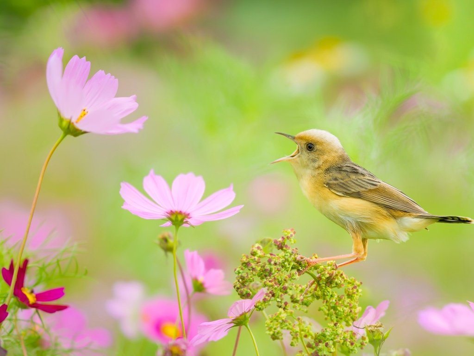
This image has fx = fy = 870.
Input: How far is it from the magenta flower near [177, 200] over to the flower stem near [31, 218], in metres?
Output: Straight line: 0.081 metres.
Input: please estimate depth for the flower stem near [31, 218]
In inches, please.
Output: It's 15.0 inches away.
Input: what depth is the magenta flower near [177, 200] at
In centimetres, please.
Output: 43.3 centimetres from the camera.
